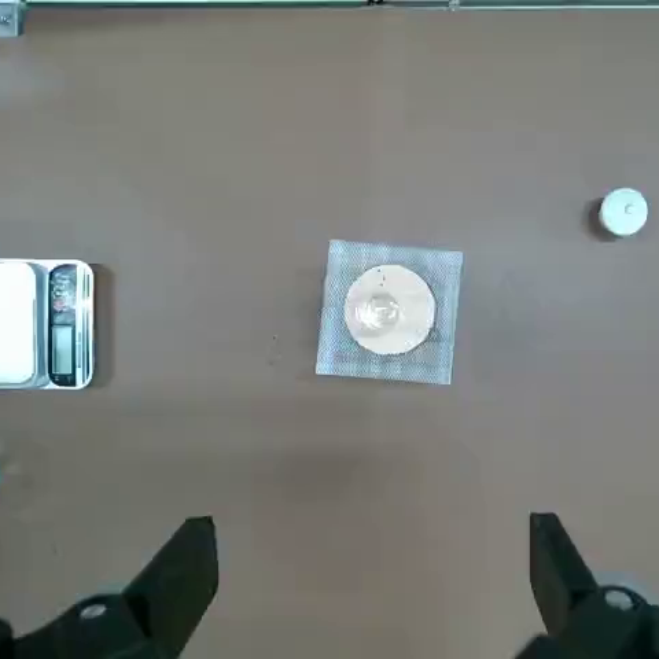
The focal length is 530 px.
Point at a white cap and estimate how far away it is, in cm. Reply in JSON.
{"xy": [622, 209], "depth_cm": 58.1}
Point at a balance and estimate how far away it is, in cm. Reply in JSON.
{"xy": [30, 308], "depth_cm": 59.1}
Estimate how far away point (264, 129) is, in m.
0.62
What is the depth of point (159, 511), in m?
0.62
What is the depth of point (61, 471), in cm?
62.6
